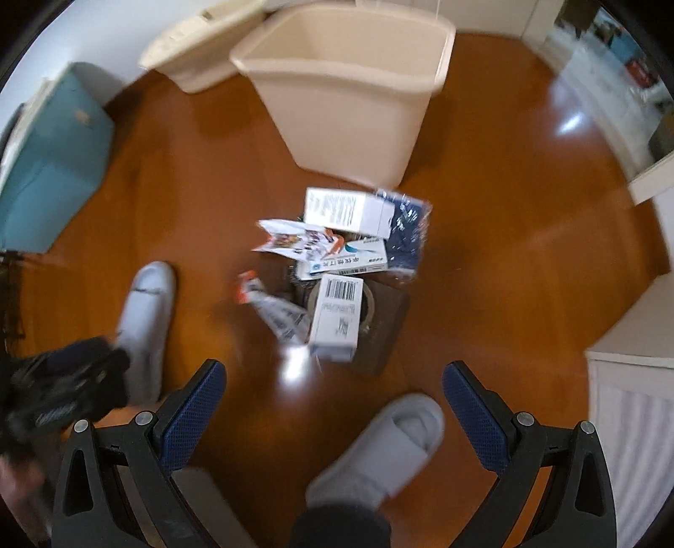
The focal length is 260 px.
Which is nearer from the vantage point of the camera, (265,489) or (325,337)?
(325,337)

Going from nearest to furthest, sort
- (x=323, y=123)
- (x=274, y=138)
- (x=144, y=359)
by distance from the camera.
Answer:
(x=323, y=123) → (x=144, y=359) → (x=274, y=138)

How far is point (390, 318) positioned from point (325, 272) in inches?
4.82

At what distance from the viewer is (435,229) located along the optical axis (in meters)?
0.405

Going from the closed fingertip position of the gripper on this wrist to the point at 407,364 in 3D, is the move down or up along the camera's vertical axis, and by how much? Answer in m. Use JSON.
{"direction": "down", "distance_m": 0.082}

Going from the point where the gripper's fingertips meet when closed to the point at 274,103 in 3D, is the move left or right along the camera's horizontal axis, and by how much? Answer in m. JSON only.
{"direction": "left", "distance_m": 0.078}

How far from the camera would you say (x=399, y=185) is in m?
0.419

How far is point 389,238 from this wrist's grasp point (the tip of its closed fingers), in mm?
264

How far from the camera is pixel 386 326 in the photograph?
38.4 cm

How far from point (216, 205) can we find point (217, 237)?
68 mm

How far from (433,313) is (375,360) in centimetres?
11.8

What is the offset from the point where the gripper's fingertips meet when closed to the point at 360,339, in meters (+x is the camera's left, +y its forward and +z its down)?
(-0.037, 0.255, 0.039)

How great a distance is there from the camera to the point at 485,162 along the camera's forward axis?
411 millimetres

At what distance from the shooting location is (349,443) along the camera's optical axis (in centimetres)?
37.7

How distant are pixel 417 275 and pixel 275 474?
433mm

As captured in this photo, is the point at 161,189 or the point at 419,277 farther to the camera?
the point at 161,189

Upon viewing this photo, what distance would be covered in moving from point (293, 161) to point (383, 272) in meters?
0.266

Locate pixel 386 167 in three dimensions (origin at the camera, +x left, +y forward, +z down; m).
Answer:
(-0.071, 0.332, -0.170)

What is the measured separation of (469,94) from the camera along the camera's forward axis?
43.5 cm

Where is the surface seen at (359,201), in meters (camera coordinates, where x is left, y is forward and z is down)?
(-0.032, 0.328, -0.115)

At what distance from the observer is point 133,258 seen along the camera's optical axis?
45.8 centimetres

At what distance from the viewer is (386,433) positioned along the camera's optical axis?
322mm

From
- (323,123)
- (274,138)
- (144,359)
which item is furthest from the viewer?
(274,138)

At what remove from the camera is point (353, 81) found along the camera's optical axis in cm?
18.3

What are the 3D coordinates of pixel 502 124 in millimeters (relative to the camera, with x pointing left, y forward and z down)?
(-390, 418, -384)

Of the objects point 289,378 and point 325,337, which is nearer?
point 325,337

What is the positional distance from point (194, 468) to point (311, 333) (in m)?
0.427
